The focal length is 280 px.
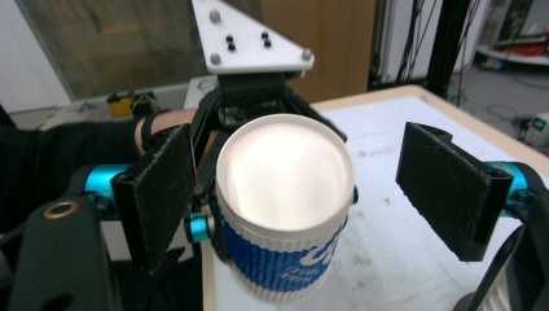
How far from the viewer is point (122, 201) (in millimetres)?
67

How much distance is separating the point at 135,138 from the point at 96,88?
272.5 centimetres

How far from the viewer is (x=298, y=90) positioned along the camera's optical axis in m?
2.053

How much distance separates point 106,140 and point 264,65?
0.774ft

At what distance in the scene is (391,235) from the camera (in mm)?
364

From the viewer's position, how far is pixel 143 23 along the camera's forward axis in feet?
7.705

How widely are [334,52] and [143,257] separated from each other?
2068 millimetres

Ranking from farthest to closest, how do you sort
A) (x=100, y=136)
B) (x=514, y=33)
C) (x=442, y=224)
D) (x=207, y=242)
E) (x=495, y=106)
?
(x=514, y=33)
(x=495, y=106)
(x=207, y=242)
(x=100, y=136)
(x=442, y=224)

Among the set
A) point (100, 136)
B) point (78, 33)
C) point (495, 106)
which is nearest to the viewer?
point (100, 136)

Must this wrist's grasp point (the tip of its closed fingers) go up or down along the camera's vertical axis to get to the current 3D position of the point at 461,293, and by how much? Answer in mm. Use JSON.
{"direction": "down", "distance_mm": 140}

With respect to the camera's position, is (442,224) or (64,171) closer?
(442,224)

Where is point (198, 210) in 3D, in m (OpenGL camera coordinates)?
(-0.047, -0.035, -0.176)

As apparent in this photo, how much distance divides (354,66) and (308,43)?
39.9cm

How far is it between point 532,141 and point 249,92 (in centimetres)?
196.5

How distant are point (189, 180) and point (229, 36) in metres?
0.099

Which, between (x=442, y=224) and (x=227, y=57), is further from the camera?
(x=227, y=57)

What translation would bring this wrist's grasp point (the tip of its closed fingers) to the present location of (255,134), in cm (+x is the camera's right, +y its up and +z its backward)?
(-2.0, 1.9, -5.4)

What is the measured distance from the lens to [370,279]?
31.8cm

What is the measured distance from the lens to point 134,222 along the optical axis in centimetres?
6.9

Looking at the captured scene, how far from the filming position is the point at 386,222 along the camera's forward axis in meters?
0.381

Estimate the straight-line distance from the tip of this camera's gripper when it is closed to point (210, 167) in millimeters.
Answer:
89

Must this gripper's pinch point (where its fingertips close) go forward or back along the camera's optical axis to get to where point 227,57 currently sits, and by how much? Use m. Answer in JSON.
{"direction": "forward", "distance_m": 0.045}

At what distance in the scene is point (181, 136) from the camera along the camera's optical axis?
0.311 ft

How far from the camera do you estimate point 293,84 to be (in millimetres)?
2023

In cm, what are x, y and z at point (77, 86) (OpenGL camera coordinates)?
(-175.9, 61.3, -249.0)

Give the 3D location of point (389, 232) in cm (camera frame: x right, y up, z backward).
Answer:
(15.0, -10.2, -36.8)

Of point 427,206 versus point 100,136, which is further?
point 100,136
